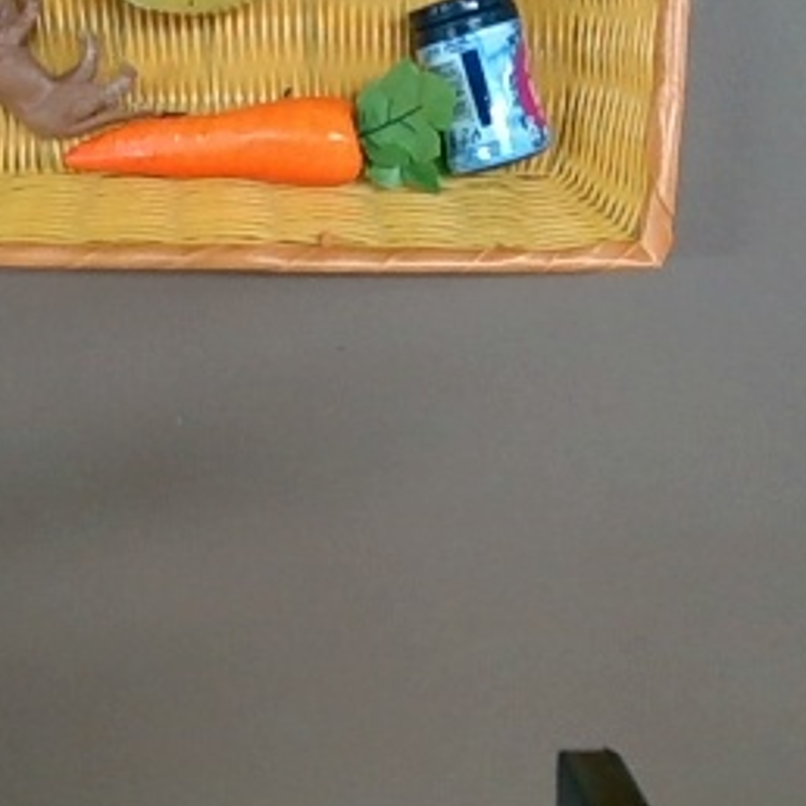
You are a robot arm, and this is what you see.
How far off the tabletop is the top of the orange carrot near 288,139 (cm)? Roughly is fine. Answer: 3 cm
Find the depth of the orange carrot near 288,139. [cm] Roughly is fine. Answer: 56 cm
